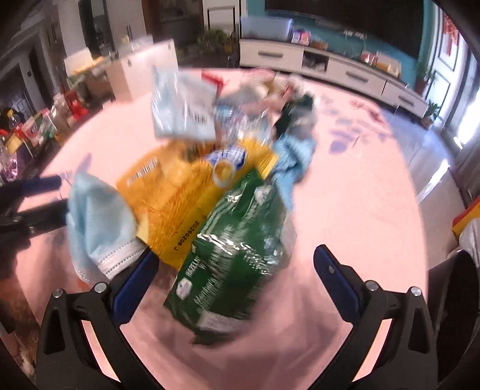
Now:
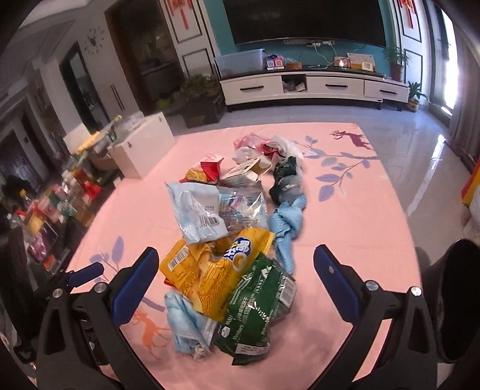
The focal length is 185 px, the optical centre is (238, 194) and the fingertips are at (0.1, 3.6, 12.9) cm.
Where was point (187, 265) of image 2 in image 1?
[149, 180]
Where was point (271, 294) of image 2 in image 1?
[267, 232]
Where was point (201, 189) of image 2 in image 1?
[195, 80]
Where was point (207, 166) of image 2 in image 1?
[208, 79]
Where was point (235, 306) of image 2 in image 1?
[207, 241]
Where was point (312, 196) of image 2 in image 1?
[322, 145]
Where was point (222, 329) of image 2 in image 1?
[179, 283]
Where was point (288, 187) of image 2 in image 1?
[298, 123]
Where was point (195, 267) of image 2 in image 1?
[159, 180]
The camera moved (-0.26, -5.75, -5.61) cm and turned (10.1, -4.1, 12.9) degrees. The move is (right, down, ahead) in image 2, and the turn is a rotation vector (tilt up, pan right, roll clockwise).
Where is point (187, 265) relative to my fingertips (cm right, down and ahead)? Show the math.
In image 1: (149, 180)
Lens distortion: too large to triangulate
Depth ≈ 20.8 cm
Right of the camera ≈ -6.1 cm
Down from the camera ≈ 8.6 cm
From the fingertips = (right, down, depth) - fingertips = (-6.1, 8.6, 20.8) - (0.1, 3.6, 12.9) = (-6.2, 5.0, 7.9) cm
Would closing now pinch that exact spot? no
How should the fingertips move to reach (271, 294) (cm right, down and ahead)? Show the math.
In image 1: (267, 232)
Lens distortion: too large to triangulate
Depth ≈ 15.1 cm
Right of the camera ≈ 3.1 cm
Down from the camera ≈ 9.2 cm
From the fingertips = (right, down, depth) - fingertips = (3.1, 9.2, 15.1) - (0.1, 3.6, 12.9) = (3.0, 5.6, 2.2) cm
Would closing now pinch that exact spot? no
